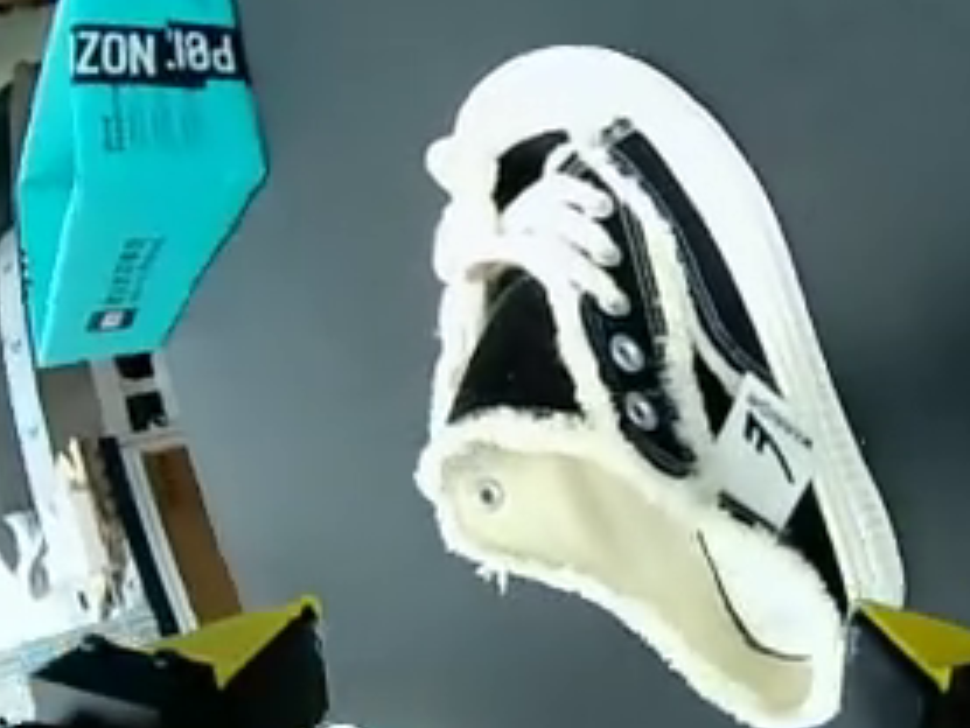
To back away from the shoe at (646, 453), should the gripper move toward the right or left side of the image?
Left.
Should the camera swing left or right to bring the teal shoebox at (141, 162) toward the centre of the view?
Left.
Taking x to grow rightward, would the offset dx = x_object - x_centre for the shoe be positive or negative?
Positive.
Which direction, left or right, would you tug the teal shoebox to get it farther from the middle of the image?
Left.
